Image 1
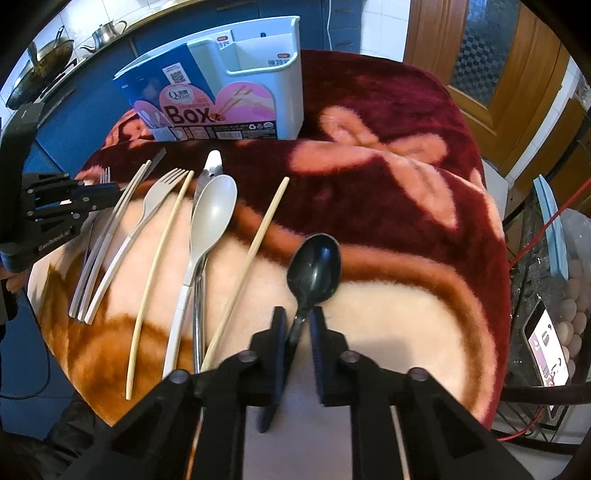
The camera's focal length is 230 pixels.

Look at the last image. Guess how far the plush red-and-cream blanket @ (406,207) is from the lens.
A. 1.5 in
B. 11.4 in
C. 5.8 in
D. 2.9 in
C. 5.8 in
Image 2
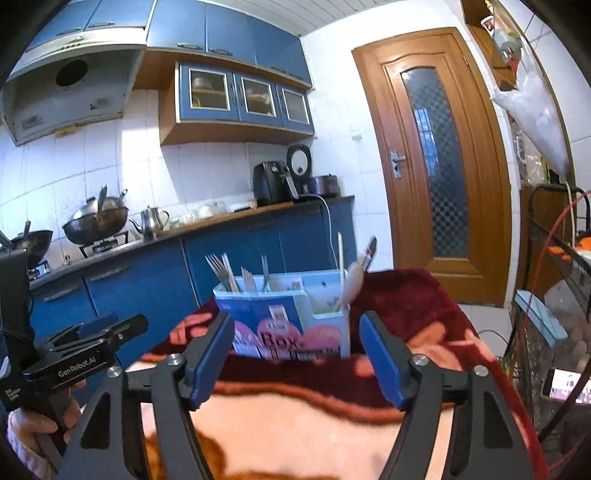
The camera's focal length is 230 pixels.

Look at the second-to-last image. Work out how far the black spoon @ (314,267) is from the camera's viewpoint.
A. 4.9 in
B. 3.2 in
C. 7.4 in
A. 4.9 in
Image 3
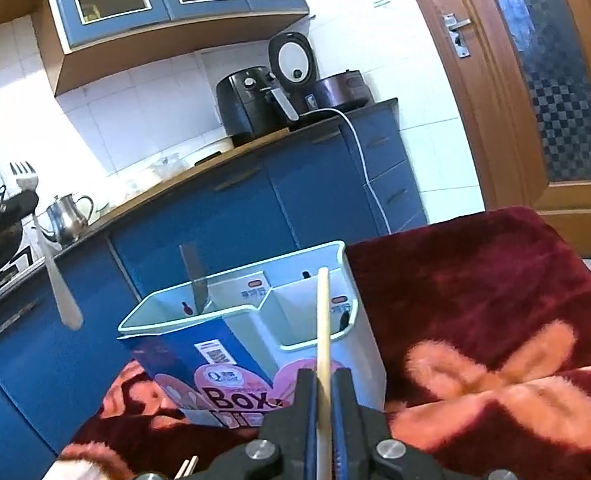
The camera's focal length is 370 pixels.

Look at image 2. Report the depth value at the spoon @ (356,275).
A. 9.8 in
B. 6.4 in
A. 9.8 in
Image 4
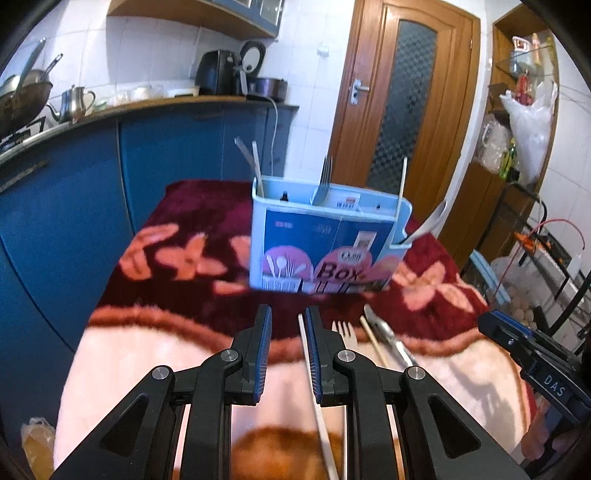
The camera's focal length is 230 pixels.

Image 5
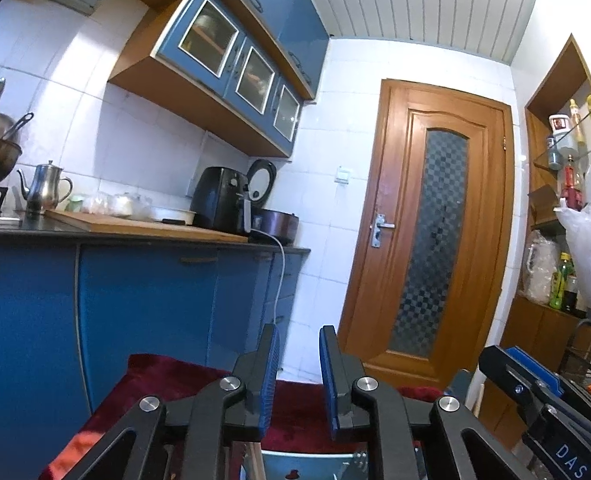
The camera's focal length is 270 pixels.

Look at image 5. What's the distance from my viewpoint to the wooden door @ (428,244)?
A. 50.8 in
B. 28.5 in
A. 50.8 in
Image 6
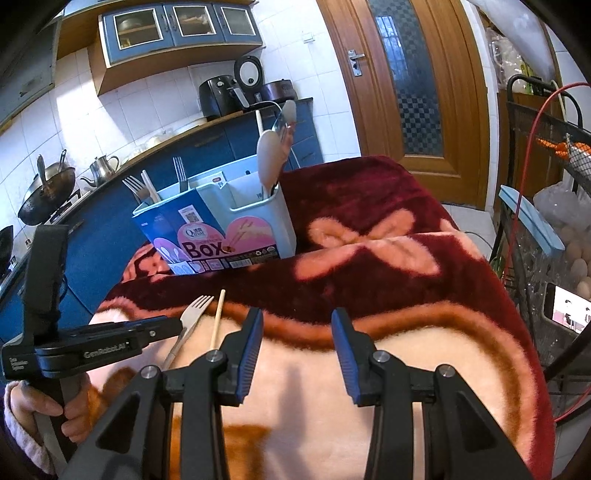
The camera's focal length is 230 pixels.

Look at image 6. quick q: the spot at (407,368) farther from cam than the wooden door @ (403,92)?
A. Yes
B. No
B. No
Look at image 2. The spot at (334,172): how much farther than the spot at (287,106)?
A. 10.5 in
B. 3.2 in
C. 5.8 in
A. 10.5 in
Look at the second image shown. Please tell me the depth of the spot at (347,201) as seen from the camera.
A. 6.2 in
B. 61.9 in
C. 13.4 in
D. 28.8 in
B. 61.9 in
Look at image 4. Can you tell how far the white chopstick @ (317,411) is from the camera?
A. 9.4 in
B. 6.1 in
B. 6.1 in
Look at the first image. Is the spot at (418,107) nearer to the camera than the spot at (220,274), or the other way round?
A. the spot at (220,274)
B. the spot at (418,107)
A. the spot at (220,274)
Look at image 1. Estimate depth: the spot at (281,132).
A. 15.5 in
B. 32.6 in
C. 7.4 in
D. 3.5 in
C. 7.4 in
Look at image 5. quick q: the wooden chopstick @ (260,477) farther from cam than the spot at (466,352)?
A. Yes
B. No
B. No
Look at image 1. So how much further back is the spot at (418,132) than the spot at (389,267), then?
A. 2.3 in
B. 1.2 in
A. 2.3 in
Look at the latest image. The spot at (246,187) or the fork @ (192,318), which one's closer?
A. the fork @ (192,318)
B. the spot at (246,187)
A. the fork @ (192,318)
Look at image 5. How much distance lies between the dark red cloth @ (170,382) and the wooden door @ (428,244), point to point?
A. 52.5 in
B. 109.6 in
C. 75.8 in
A. 52.5 in
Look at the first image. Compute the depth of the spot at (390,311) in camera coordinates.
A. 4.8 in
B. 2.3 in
A. 4.8 in
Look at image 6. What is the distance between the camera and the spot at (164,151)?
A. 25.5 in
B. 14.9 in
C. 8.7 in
A. 25.5 in
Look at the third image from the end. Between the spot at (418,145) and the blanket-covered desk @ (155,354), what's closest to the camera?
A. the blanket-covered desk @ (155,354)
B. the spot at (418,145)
A. the blanket-covered desk @ (155,354)
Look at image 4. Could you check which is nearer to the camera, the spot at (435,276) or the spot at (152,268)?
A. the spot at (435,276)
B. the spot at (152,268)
B. the spot at (152,268)
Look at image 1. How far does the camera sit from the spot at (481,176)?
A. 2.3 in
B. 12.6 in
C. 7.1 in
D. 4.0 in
C. 7.1 in
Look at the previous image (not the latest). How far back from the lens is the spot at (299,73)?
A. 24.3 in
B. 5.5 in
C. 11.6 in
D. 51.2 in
D. 51.2 in
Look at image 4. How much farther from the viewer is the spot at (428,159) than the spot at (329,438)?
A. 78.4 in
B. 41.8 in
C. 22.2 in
B. 41.8 in
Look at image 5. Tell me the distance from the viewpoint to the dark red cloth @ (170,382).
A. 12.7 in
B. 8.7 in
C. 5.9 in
A. 12.7 in
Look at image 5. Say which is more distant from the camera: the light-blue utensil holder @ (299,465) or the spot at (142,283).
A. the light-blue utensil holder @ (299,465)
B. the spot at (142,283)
B. the spot at (142,283)
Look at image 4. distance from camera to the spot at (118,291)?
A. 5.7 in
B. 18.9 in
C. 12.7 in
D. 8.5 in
D. 8.5 in
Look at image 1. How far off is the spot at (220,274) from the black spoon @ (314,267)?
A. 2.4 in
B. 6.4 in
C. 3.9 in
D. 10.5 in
A. 2.4 in
